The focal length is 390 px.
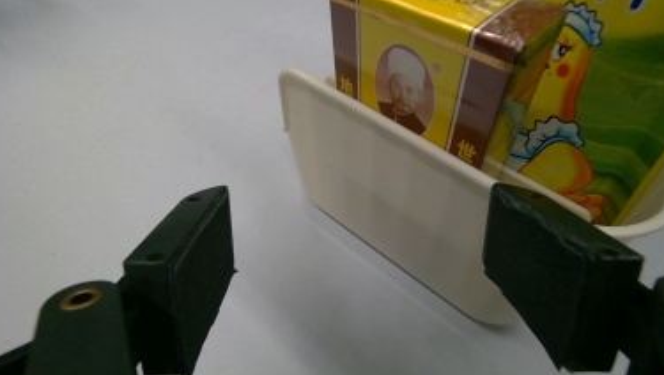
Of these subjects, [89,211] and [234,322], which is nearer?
[234,322]

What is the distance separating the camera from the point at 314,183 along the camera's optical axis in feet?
0.622

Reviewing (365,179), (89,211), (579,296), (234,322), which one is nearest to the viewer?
(579,296)

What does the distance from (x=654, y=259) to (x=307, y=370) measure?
178 mm

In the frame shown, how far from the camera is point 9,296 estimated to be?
18.4cm

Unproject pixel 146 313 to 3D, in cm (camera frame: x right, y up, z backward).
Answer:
(-3.2, -2.2, -6.6)

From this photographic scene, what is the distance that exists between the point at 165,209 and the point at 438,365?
0.161m

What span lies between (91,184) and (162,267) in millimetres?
202

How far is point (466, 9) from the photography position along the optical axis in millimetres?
94

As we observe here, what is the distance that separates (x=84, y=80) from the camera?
0.297 m

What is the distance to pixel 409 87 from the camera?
114 mm

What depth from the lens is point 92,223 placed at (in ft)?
0.688

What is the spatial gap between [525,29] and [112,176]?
0.231 meters

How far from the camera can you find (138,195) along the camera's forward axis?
223 mm

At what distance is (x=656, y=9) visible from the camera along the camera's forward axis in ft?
0.310

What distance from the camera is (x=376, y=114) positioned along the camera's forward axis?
0.404ft

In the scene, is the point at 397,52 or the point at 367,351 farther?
the point at 367,351

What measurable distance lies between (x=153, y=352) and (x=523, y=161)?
131 mm

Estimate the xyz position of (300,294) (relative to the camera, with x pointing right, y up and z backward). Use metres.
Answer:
(-0.015, -0.051, -0.183)

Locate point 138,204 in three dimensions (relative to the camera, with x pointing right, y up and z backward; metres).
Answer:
(-0.111, -0.010, -0.218)

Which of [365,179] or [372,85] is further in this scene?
[365,179]

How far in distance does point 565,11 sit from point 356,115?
6.3cm

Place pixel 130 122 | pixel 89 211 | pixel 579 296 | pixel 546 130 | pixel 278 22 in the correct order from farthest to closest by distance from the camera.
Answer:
pixel 278 22, pixel 130 122, pixel 89 211, pixel 546 130, pixel 579 296
